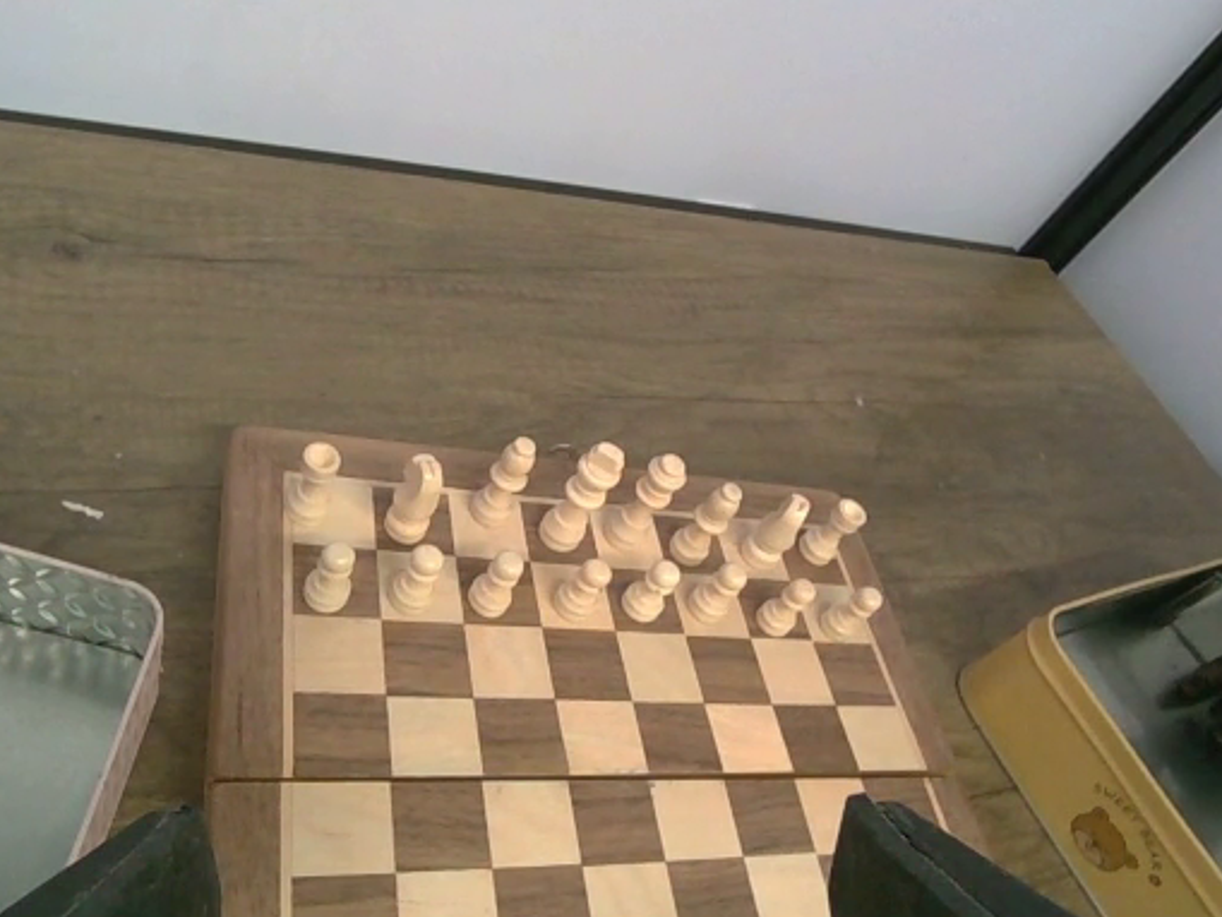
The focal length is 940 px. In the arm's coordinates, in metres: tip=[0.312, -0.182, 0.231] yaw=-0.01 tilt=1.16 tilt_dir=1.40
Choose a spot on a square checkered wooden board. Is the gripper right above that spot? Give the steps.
Square checkered wooden board: pixel (584, 730)
Where the gripper would land: below the picture
Offset right in the picture ≈ 0.090 m
Offset up in the picture ≈ 0.122 m
Picture right, in the arm's axes = (cos(yaw), sin(yaw)) = (cos(-0.01), sin(-0.01)) = (1.000, -0.010)
Picture up, in the arm's axes = (-sin(yaw), cos(yaw)) = (0.010, 1.000)
Move = offset right × picture right + offset up × picture up = 0.090 × (1.000, -0.010) + 0.122 × (0.010, 1.000) = (0.091, 0.121) m
Target = tip + move = (0.312, -0.182) + (0.091, 0.121) = (0.403, -0.061) m
Distance to move = √(0.091² + 0.121²) = 0.151 m
Lined up (within 0.02 m)? 0.151 ≥ 0.02, so no
